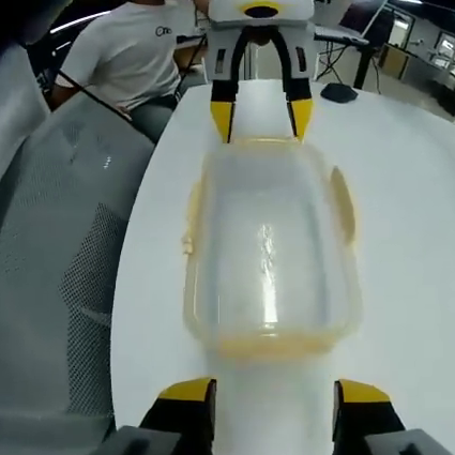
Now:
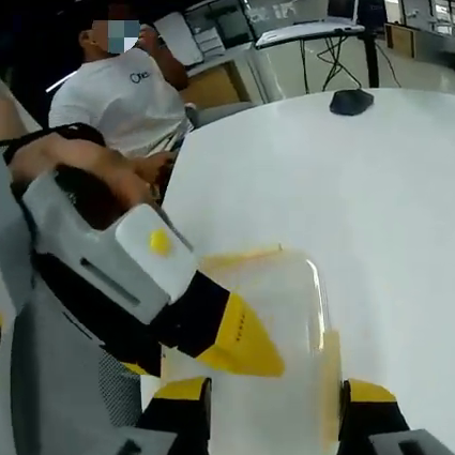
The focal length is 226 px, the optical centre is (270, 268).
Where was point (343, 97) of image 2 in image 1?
[333, 88]
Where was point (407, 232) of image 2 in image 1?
[372, 178]
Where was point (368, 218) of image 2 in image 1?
[344, 164]
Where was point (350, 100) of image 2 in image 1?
[339, 92]
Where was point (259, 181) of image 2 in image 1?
[260, 126]
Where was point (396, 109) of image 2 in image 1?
[376, 110]
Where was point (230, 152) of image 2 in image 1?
hidden
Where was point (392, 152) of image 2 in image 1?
[365, 132]
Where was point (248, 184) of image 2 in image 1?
[251, 127]
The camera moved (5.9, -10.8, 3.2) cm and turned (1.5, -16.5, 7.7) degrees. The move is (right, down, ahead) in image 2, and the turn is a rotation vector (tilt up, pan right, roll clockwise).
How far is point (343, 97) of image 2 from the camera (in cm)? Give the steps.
Same point in image 1: (333, 88)
Lens distortion: too large to triangulate
Estimated depth ~ 29.0 cm
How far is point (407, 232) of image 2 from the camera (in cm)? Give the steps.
Same point in image 1: (372, 178)
Lens distortion: too large to triangulate
Estimated depth ~ 19.9 cm
